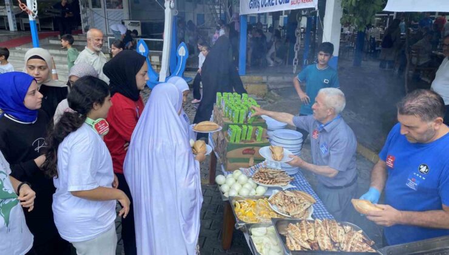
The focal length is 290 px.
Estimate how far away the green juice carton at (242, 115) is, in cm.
323.0
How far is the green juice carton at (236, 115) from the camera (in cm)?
323.8
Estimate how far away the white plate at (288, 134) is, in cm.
329.4
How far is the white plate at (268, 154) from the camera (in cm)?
276.6
